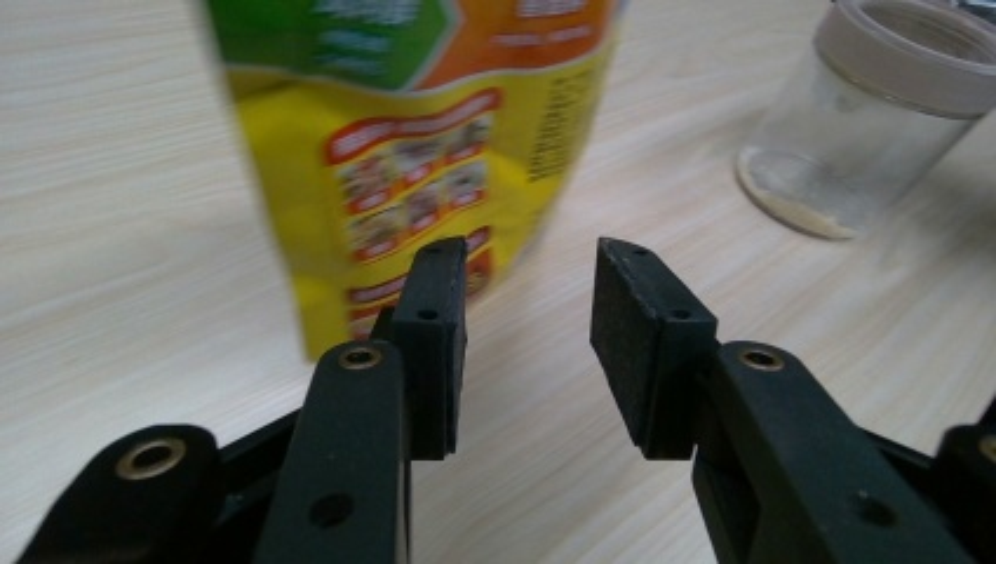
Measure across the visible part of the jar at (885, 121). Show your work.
Actual size ≈ 7.5 cm
Edge pixels: (799, 68), (943, 157)
Size in the image = √((943 - 799)² + (157 - 68)²) = 169 px
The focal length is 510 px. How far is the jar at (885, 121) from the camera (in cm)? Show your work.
Depth = focal length × actual size / size in the image = 510 × 7.5 / 169 = 22.6 cm
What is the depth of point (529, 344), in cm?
19.7
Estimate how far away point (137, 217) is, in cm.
20.3
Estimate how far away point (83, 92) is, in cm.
24.4
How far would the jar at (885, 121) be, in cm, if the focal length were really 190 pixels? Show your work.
Depth = focal length × actual size / size in the image = 190 × 7.5 / 169 = 8.4 cm
